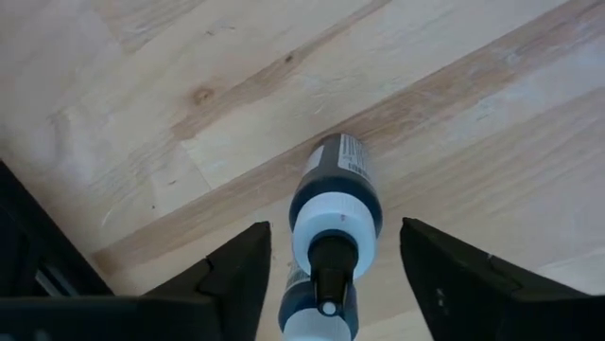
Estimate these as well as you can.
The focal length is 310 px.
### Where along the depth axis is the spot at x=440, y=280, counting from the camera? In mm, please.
78 millimeters

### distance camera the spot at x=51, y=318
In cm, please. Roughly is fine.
4 centimeters

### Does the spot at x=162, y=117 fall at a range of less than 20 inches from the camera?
Yes

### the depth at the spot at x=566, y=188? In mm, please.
192 millimeters

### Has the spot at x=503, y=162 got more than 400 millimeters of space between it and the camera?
No

